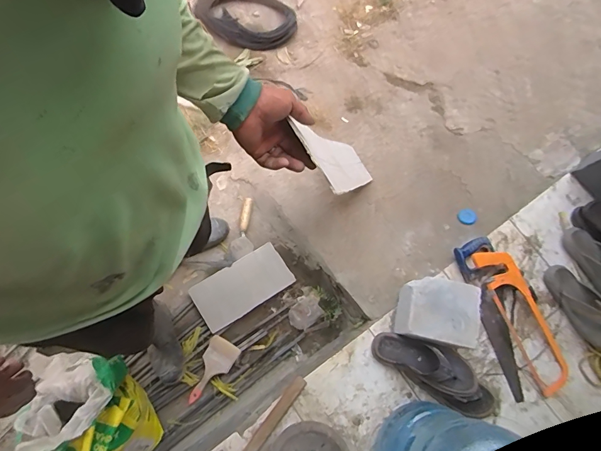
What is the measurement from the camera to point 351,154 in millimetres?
1364

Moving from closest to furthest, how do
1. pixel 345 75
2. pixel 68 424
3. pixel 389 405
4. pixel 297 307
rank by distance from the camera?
pixel 68 424, pixel 389 405, pixel 297 307, pixel 345 75

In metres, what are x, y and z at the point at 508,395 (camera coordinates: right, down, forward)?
(0.589, 0.483, 1.144)

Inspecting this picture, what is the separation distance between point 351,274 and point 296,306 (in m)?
0.218

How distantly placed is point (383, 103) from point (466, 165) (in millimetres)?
403

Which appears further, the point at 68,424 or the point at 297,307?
the point at 297,307

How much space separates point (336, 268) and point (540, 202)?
0.712 m

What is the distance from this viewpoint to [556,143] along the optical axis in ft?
4.687

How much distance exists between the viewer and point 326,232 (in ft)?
4.238

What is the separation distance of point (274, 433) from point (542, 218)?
1.061m

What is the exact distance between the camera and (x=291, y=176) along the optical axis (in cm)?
135.9

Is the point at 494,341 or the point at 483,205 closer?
the point at 494,341

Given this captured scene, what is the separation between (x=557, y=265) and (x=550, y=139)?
48.0 centimetres

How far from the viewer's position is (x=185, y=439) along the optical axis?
3.688 feet

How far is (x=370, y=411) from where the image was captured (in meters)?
1.071

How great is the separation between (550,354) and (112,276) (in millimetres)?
1273

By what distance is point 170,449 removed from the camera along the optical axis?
1.112 metres

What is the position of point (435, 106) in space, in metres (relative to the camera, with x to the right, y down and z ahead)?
(0.510, -0.453, 1.515)

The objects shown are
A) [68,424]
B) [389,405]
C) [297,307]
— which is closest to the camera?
[68,424]

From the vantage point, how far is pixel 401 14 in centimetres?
175.8

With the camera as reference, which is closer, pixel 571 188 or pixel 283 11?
pixel 571 188

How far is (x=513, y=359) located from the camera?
116.4cm

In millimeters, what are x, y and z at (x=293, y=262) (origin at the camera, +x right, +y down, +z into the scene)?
(-27, 130, 1333)
